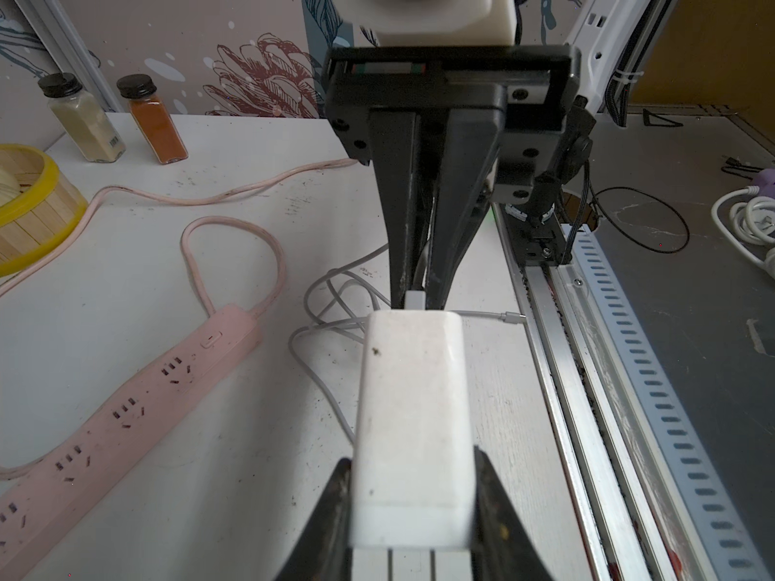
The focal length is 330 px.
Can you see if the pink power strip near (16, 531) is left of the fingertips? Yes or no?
Yes
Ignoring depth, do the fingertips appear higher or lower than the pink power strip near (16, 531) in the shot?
In the shot, the fingertips appear higher than the pink power strip near (16, 531).
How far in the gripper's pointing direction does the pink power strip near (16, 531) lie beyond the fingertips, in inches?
Around 2.5in to go.
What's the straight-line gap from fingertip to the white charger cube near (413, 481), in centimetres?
2.2cm, roughly.
